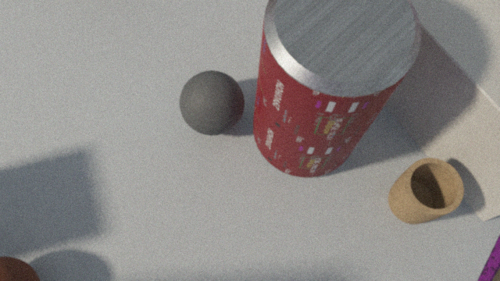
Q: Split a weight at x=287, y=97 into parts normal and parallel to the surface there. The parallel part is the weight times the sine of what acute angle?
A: 90°
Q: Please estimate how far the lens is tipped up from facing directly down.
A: 21°
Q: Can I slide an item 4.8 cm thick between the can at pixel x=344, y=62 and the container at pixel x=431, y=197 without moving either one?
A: nope
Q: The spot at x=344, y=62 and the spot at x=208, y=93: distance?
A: 10.5 cm
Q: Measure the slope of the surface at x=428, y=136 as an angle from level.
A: 90°
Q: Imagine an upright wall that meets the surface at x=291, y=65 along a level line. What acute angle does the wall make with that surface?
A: 45°
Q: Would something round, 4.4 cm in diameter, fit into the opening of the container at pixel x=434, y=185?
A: nope
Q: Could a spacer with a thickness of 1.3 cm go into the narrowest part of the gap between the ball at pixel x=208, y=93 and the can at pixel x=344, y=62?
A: nope
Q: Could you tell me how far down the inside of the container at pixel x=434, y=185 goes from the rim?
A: 3.2 cm
